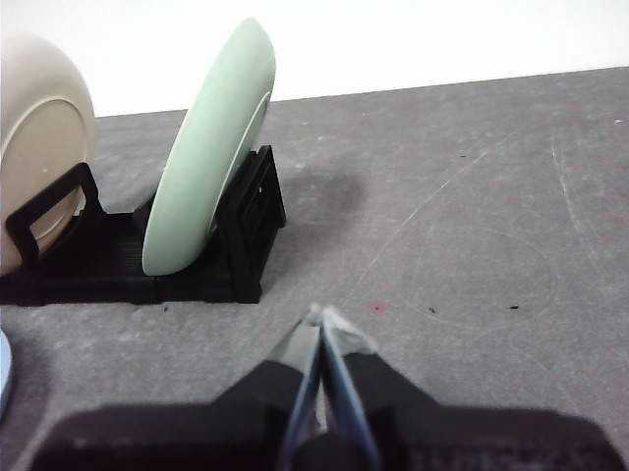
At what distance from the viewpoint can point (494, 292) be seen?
309 millimetres

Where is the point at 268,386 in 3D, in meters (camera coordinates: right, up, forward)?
(-0.010, -0.029, 0.085)

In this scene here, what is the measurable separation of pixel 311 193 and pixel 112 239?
0.655 ft

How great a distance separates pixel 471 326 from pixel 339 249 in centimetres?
12.9

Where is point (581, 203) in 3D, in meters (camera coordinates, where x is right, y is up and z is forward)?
(0.225, 0.027, 0.387)

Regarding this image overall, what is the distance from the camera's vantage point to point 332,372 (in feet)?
0.339

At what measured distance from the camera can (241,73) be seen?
0.844 feet

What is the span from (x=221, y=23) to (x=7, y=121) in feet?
1.629

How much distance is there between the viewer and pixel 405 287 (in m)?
0.324

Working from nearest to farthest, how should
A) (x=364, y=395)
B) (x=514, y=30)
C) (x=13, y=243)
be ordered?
(x=364, y=395)
(x=13, y=243)
(x=514, y=30)

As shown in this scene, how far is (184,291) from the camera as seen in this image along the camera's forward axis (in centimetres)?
33.7

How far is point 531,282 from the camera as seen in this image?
31.3cm

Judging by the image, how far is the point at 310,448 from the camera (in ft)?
0.410

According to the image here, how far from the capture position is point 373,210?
1.382 ft

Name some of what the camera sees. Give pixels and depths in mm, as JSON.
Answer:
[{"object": "blue plate", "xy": [3, 378], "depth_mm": 265}]

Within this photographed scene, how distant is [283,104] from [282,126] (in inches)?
4.36

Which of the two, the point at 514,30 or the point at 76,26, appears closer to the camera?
the point at 514,30

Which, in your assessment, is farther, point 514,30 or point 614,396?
point 514,30
